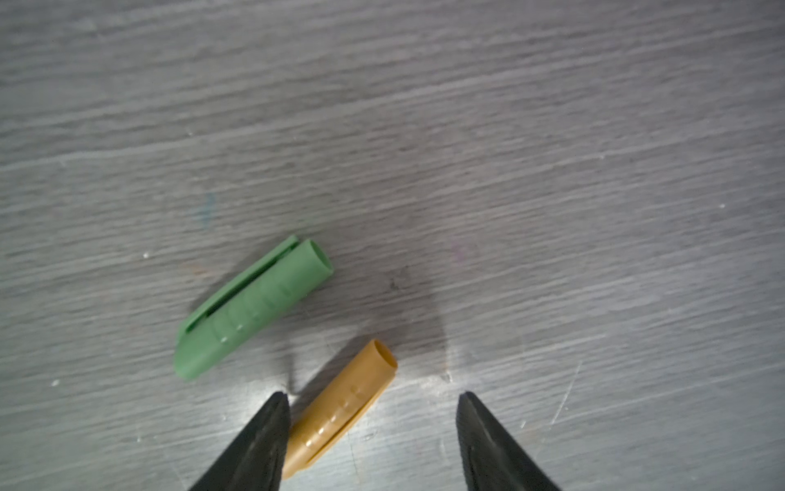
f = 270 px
what's the side-to-side gap from the fingers to the short orange-yellow plastic cap
Measure in cm. Leave out the unit. Count left as positive.
0.9
